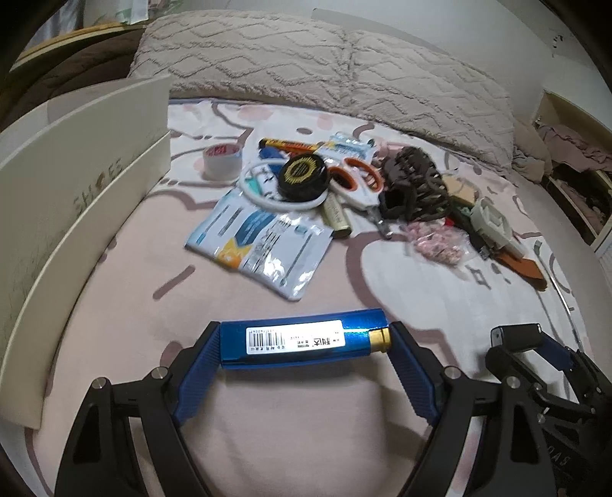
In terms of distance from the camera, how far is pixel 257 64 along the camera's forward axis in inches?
16.63

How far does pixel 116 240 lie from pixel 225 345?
146 millimetres

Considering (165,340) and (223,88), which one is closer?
(165,340)

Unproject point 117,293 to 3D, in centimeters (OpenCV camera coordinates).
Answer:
(-12.7, 2.1, 12.2)

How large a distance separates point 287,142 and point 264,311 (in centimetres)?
23.4

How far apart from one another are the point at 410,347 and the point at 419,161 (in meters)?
0.18

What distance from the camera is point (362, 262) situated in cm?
17.3

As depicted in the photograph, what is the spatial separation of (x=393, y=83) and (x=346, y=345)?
2.298 feet

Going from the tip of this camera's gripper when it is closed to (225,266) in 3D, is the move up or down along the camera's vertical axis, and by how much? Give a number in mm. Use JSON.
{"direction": "up", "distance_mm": 32}

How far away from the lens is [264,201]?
179mm

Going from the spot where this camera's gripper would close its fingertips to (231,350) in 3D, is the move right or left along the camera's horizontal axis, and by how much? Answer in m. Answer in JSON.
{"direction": "left", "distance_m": 0.032}

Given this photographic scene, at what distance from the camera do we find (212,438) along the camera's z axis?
82mm

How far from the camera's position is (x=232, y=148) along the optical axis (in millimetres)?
227

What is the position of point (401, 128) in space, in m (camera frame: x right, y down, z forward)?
(0.262, -0.357, 0.512)

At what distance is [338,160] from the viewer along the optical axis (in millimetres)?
228

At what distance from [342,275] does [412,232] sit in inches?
3.77

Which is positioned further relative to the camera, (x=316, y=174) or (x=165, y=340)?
(x=316, y=174)

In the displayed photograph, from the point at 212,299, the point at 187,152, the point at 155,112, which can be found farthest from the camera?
the point at 187,152

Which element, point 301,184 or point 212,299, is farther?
point 301,184

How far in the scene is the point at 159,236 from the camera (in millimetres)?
162

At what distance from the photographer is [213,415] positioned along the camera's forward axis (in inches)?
3.57

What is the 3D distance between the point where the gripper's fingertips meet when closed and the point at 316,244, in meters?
0.06

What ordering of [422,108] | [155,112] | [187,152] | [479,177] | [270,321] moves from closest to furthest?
[270,321], [155,112], [187,152], [479,177], [422,108]

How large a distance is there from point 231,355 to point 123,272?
111mm

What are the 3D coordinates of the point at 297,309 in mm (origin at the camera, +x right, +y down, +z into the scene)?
(-3, 29, 140)

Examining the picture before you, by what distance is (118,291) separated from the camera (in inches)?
4.86

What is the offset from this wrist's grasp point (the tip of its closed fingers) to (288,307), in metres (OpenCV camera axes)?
(-0.009, -0.007, 0.009)
